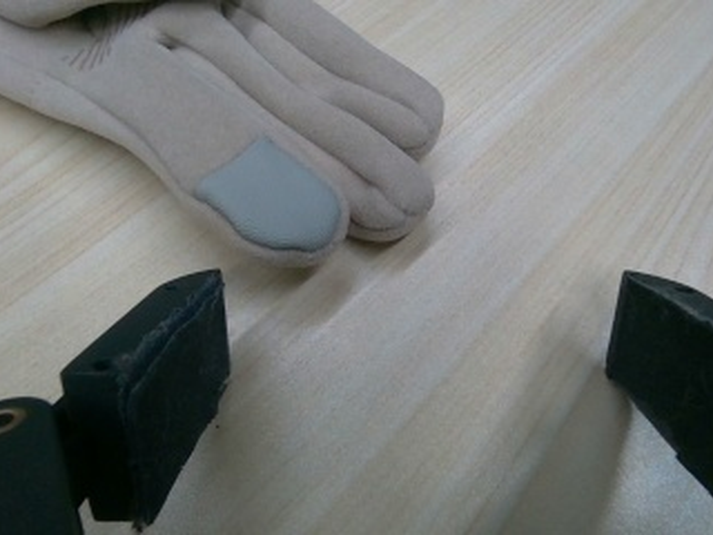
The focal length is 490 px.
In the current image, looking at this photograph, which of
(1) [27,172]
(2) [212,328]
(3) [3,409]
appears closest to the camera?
(3) [3,409]

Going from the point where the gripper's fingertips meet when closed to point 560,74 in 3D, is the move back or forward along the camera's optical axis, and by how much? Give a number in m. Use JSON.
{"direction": "forward", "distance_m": 0.032}

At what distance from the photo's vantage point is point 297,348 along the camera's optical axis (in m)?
0.11

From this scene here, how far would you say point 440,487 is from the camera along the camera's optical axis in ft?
0.31

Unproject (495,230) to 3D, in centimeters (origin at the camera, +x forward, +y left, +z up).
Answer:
(12.0, -3.5, 0.9)

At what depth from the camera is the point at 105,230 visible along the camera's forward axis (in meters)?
0.12

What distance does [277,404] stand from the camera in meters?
0.10

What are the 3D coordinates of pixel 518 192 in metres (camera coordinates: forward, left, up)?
(0.125, -0.043, 0.020)

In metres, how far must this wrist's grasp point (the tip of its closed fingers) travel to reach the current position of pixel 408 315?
0.005

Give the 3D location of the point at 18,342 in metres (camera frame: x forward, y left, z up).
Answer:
(0.111, 0.076, -0.017)

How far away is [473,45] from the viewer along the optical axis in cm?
15.2

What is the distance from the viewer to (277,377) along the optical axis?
0.11m

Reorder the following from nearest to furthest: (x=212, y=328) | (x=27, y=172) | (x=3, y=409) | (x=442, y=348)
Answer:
(x=3, y=409), (x=212, y=328), (x=442, y=348), (x=27, y=172)

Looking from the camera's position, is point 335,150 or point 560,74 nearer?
point 335,150

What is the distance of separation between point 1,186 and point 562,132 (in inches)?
6.03

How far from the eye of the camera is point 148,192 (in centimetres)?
12.9

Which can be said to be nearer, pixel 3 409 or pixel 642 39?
pixel 3 409

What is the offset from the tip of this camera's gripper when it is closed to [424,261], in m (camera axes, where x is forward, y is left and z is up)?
(0.004, -0.002, 0.009)

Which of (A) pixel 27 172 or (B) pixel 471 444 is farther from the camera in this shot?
(A) pixel 27 172

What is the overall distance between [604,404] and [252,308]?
80 millimetres

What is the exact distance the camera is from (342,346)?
0.11 m

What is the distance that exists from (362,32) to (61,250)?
10.9 centimetres

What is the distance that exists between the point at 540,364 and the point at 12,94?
0.15 meters

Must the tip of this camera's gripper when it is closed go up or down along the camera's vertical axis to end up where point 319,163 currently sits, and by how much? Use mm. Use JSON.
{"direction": "up", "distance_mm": 32}

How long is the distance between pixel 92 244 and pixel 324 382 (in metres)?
0.07

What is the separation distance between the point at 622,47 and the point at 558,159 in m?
0.05

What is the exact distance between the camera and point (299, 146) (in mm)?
115
